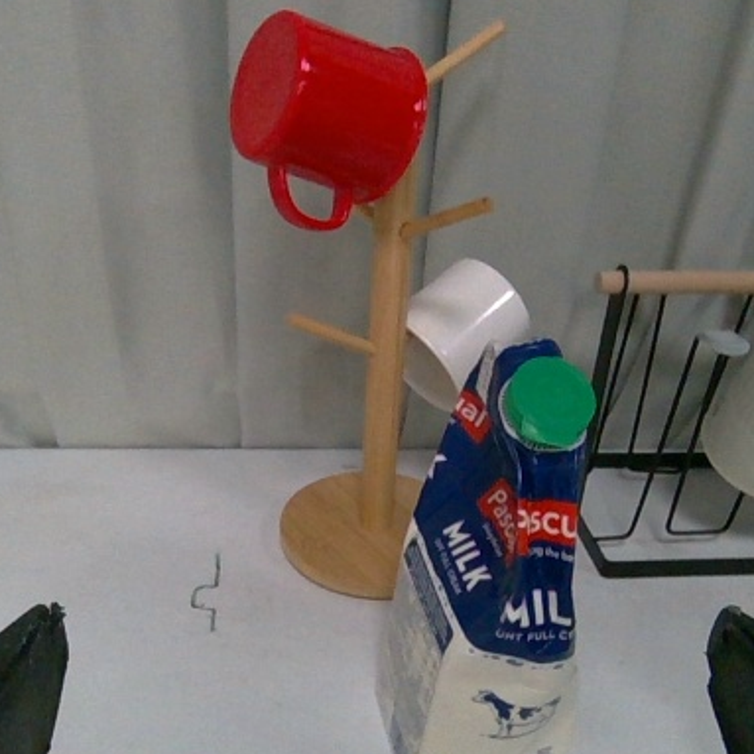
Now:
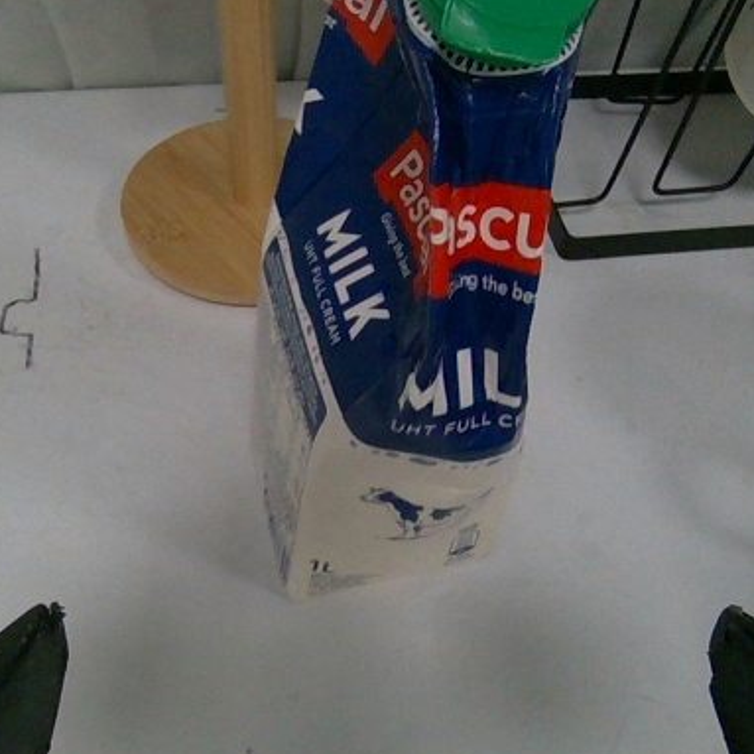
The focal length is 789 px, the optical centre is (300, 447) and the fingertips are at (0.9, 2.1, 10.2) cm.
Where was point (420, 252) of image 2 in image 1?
[507, 543]
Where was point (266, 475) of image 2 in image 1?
[396, 703]
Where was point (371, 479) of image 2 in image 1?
[480, 681]
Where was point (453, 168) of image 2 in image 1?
[527, 492]
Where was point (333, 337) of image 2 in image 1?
[457, 590]
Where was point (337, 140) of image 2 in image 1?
[454, 483]
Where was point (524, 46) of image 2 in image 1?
[559, 439]
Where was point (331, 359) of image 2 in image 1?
[456, 602]
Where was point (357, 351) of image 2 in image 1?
[472, 597]
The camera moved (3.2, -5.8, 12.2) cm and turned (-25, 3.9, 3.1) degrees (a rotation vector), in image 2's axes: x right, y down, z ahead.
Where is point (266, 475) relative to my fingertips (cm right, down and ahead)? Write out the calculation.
Match in image 1: (396, 703)
Lens distortion: small
With the camera's turn undone = (396, 703) rotated by (25, -3.9, -3.1) degrees = (342, 346)
Shift in y = 346 - 475 = -129 px
Pixels from centre = 346 - 447 = -101 px
Depth = (focal length * move down - pixels from centre * move ahead) / shift = (789 * (-5.8) - (-101) * 12.2) / (-129) = (-4576.2 - (-1232.2)) / (-129) = -3344 / (-129) = 25.9 cm
Right of the camera = (x - centre x) * depth / focal length = (266 - 300) * 25.9 / 789 = -1.1 cm
Down from the camera = (y - centre y) * depth / focal length = (475 - 447) * 25.9 / 789 = 0.9 cm
From the fingertips = (right, down, depth) - fingertips = (-1.1, 0.9, 25.9) - (0.9, 2.1, 10.2) = (-2.0, -1.2, 15.7) cm
Between the fingers? no
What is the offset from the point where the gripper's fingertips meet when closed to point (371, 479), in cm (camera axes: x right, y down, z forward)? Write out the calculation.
Match in image 1: (480, 681)
Lens distortion: small
With the camera's turn undone = (480, 681) rotated by (25, -3.9, -3.1) degrees = (422, 320)
Shift in y = 320 - 479 = -159 px
Pixels from centre = 320 - 447 = -127 px
Depth = (focal length * move down - pixels from centre * move ahead) / shift = (789 * (-5.8) - (-127) * 12.2) / (-159) = (-4576.2 - (-1549.4)) / (-159) = -3026.8 / (-159) = 19.0 cm
Right of the camera = (x - centre x) * depth / focal length = (371 - 300) * 19.0 / 789 = 1.7 cm
Down from the camera = (y - centre y) * depth / focal length = (479 - 447) * 19.0 / 789 = 0.8 cm
From the fingertips = (right, down, depth) - fingertips = (1.7, 0.8, 19.0) - (0.9, 2.1, 10.2) = (0.8, -1.3, 8.8) cm
Between the fingers? no
